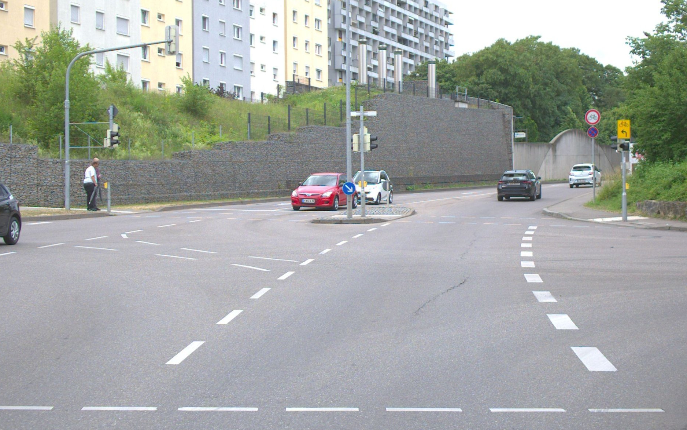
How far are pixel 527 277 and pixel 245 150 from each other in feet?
134

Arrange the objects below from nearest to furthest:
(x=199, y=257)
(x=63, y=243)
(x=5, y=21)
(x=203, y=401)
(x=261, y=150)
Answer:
(x=203, y=401) → (x=199, y=257) → (x=63, y=243) → (x=261, y=150) → (x=5, y=21)

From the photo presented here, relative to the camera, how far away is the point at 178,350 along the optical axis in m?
11.8

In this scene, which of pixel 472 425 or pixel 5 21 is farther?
pixel 5 21

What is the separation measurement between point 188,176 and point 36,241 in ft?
86.9

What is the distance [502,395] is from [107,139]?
4572cm

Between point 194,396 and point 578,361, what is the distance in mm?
3921

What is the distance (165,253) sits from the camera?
2514 centimetres

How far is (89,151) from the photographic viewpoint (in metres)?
51.6

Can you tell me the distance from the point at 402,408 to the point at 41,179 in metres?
39.7

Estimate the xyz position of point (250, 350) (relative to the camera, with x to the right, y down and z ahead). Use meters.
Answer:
(-0.88, 1.28, 11.88)

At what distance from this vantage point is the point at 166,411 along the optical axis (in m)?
8.67

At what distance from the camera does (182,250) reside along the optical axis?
26.3 meters

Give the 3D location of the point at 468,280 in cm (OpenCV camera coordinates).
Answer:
(198, 104, 1996)

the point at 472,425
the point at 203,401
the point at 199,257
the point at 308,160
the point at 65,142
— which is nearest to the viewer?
the point at 472,425

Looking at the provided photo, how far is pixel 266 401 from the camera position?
9.14 meters

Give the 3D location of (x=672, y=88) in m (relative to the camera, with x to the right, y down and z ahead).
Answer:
(12.03, -4.59, 45.90)

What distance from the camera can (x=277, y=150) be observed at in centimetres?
6376

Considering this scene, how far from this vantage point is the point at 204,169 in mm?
56357

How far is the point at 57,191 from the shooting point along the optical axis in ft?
154

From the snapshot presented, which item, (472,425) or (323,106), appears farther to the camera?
(323,106)

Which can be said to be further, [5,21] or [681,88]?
[5,21]

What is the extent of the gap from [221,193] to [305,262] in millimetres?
34200
